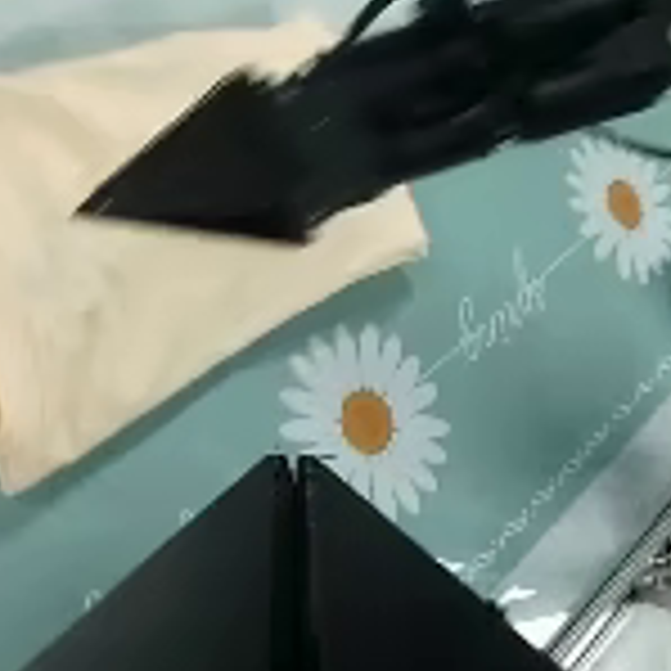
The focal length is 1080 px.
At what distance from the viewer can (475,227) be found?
72.3 cm

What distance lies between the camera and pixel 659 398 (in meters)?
0.780

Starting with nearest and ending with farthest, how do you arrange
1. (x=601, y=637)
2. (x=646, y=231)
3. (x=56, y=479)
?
(x=56, y=479), (x=601, y=637), (x=646, y=231)

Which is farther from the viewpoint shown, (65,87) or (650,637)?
(650,637)

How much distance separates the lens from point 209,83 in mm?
620

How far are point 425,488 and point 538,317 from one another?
16.2 centimetres

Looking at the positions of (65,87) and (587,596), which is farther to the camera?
(587,596)

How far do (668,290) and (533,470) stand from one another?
214mm

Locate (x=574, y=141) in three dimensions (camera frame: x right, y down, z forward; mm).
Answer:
(177, -144, 806)

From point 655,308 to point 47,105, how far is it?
472 millimetres

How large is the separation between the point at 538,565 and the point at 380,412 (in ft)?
0.472

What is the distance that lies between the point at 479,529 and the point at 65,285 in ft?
0.955

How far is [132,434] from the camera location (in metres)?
0.543

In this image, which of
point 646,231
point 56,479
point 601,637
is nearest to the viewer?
point 56,479

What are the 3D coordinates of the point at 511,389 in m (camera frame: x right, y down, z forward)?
(0.113, 0.035, 0.701)

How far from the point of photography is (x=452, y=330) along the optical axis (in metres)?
0.686

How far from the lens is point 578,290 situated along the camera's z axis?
0.763m

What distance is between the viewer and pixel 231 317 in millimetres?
577

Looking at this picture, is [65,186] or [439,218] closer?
[65,186]

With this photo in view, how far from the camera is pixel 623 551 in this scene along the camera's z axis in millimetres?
717

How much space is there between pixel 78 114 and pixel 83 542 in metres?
0.218

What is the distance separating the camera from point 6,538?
49.3 cm

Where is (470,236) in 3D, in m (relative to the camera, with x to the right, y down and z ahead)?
(0.089, -0.066, 0.717)
